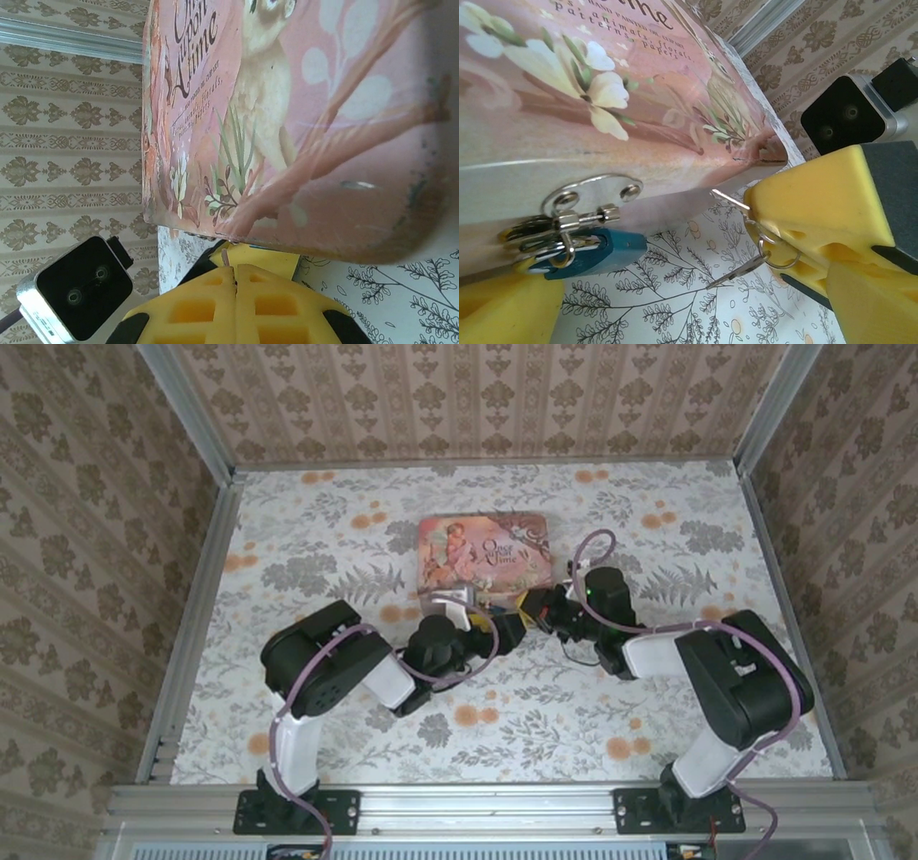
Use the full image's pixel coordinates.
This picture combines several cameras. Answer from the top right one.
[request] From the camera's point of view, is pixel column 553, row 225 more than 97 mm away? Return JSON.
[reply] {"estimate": false}
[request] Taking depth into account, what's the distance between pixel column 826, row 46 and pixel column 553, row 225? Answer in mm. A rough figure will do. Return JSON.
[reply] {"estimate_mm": 684}
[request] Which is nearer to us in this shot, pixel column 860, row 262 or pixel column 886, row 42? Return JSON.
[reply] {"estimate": "pixel column 860, row 262"}
